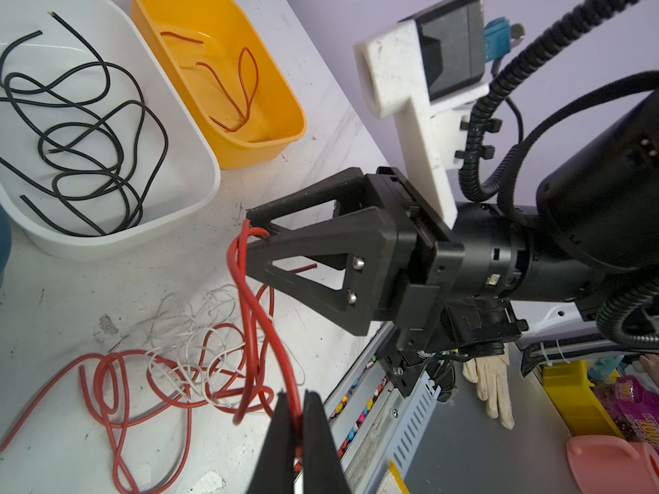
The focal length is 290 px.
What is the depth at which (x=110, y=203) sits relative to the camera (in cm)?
25.9

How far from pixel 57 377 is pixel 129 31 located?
0.31m

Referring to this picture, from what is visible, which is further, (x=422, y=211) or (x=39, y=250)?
(x=39, y=250)

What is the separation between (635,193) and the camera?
0.424ft

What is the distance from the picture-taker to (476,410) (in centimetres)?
51.3

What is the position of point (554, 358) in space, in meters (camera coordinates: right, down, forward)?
(0.467, 0.218, 0.666)

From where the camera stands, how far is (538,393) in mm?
681

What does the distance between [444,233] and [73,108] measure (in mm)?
357

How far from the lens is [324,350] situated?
1.189ft

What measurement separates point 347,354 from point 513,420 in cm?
37.6

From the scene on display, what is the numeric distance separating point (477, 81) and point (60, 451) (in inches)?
12.61

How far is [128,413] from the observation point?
215 millimetres

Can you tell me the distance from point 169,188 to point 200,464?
9.85 inches

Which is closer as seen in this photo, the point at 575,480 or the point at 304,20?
the point at 575,480

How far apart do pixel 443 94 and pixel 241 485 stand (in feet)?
1.02

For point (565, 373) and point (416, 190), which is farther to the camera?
point (565, 373)

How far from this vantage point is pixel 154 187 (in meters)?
0.29

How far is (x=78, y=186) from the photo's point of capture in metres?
0.25

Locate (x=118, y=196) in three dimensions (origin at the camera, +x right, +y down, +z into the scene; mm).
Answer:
(-208, -47, 266)

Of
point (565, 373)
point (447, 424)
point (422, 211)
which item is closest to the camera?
point (422, 211)

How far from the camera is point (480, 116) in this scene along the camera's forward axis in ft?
0.44

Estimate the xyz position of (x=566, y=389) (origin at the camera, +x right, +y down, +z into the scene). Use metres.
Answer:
(0.500, 0.284, 0.679)

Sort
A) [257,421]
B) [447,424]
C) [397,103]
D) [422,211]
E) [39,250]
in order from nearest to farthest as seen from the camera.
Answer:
[397,103]
[422,211]
[39,250]
[257,421]
[447,424]
